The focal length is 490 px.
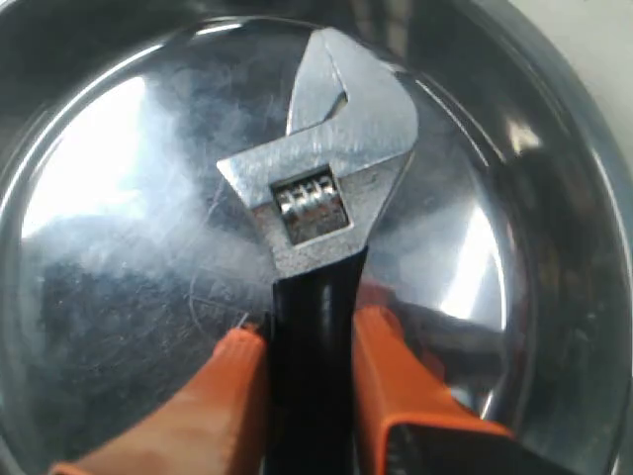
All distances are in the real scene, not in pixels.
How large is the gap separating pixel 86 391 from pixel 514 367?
14.0cm

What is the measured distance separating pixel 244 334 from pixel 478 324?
0.279 ft

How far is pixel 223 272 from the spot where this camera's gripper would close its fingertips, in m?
0.054

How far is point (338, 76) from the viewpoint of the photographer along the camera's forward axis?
0.384 feet

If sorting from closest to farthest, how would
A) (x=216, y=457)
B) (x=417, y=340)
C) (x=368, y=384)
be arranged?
(x=216, y=457) < (x=368, y=384) < (x=417, y=340)

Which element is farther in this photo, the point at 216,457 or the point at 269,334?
the point at 269,334

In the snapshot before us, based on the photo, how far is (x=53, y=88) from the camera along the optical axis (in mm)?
166

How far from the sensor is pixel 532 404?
0.144 metres

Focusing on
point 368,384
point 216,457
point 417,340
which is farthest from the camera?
point 417,340

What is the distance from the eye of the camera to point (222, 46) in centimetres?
16.7

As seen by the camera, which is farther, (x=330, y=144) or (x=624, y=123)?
(x=624, y=123)

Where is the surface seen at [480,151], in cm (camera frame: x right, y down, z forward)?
(5.2, -2.0, 15.3)

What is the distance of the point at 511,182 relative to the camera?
14.7 centimetres

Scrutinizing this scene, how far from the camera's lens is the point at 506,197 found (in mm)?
150

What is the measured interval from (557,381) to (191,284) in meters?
0.115

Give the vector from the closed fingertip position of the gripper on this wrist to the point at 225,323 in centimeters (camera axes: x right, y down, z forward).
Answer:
(-2.9, 0.3, 4.1)

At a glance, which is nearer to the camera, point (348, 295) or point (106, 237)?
point (348, 295)

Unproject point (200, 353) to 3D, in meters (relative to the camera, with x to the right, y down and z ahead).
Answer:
(-0.038, 0.045, 0.162)

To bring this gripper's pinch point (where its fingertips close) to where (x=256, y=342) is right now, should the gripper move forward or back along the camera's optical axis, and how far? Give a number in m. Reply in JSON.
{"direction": "back", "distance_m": 0.023}

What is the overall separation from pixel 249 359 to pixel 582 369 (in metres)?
0.094

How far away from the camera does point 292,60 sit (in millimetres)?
164

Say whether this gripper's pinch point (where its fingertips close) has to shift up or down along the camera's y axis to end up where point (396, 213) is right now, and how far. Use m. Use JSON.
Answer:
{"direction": "up", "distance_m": 0.033}

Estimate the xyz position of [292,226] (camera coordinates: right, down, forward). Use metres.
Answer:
(-0.005, 0.002, 0.114)

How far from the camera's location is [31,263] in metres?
0.171

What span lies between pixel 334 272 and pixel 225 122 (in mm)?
77

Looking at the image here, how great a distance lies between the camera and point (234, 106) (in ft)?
0.544

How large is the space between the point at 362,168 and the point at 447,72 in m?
0.056
